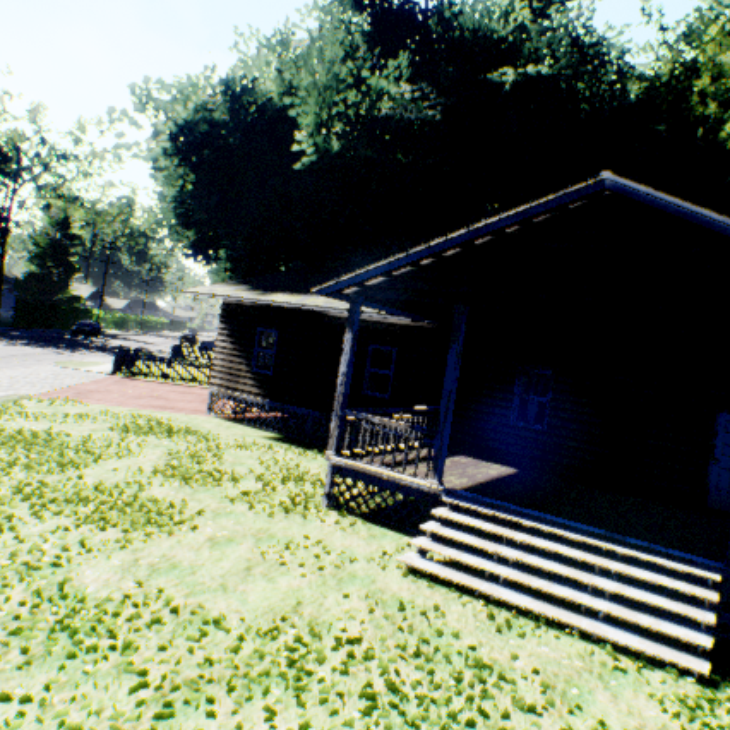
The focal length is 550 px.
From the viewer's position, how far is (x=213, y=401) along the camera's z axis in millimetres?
21800

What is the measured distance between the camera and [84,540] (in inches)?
341

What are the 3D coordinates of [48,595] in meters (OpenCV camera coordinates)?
(-3.63, 2.68, 7.04)

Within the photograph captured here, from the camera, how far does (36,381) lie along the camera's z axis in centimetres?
2416

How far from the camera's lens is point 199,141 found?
2353cm

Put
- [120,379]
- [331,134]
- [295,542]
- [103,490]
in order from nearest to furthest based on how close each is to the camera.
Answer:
[295,542]
[103,490]
[331,134]
[120,379]

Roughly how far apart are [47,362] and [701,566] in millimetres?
33178

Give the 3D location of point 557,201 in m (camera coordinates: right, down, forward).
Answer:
(3.21, -2.72, 8.66)

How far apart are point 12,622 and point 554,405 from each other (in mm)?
11591

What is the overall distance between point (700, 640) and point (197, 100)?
24647mm

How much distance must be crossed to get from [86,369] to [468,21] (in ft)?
81.6

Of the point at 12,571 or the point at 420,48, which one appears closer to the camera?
the point at 12,571

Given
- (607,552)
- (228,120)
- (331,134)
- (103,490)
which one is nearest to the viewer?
(607,552)

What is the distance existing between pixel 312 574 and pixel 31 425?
11.2 metres

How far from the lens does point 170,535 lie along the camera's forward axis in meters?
9.31

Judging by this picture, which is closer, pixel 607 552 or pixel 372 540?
pixel 607 552

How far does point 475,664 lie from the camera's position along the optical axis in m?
6.25

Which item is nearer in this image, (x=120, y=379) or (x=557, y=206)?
(x=557, y=206)

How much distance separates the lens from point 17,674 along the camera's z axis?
5549 millimetres

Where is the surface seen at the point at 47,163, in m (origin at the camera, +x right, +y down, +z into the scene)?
(-29.73, -19.32, 56.11)

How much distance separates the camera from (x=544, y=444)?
1401cm

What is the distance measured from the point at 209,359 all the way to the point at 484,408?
40185 mm

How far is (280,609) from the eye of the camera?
284 inches
